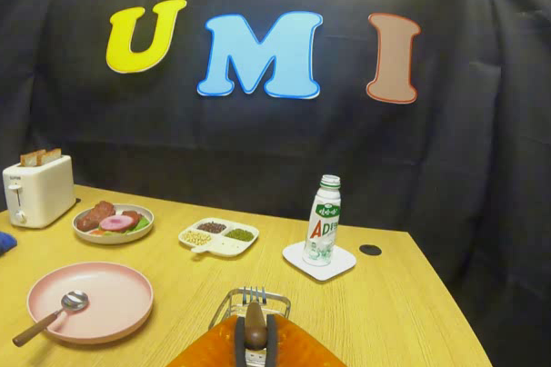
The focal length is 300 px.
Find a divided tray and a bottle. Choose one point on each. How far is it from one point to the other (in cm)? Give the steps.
Divided tray: at (219, 235), depth ~ 65.7 cm
Bottle: at (323, 218), depth ~ 52.3 cm
Difference in the image plane ~ 21.0 cm
Depth difference = 65.7 - 52.3 = 13.4 cm
Distance = sqrt(difference in the image plane**2 + depth difference**2) = sqrt(21.0**2 + 13.4**2) = 24.9 cm
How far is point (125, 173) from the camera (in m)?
0.92
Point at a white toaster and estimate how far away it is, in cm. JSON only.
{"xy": [38, 190], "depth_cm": 57.0}
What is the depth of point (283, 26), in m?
0.67
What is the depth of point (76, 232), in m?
0.58
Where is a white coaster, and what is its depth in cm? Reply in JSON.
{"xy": [340, 266], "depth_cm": 55.8}
